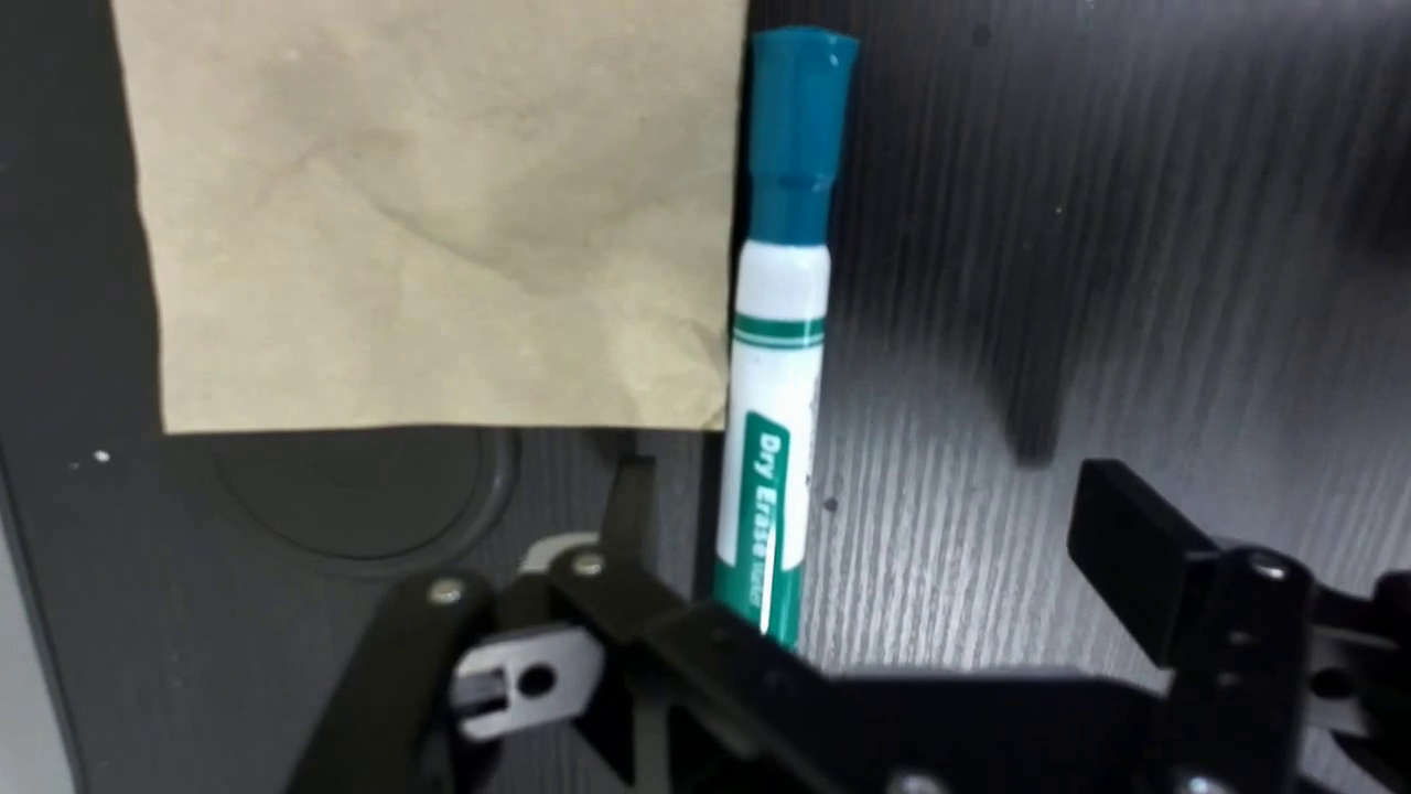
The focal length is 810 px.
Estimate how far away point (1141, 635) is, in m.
0.137
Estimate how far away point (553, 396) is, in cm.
16.6
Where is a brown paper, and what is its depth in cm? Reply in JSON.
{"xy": [438, 167], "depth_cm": 15.2}
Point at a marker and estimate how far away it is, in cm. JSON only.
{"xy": [806, 56], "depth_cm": 13.2}
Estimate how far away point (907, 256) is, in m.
0.163
